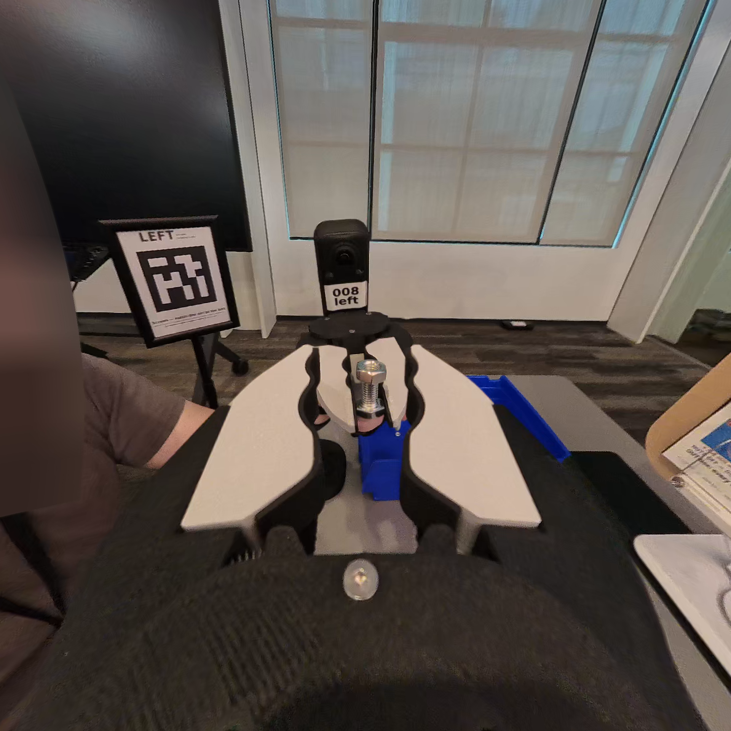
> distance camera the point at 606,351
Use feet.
8.6 feet
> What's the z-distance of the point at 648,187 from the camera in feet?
8.4 feet
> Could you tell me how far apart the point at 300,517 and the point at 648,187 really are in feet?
12.3 feet
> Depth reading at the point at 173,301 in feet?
2.7 feet
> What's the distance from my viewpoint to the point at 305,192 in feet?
8.5 feet
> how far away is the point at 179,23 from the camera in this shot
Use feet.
3.2 feet
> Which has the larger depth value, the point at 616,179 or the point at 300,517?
The point at 616,179
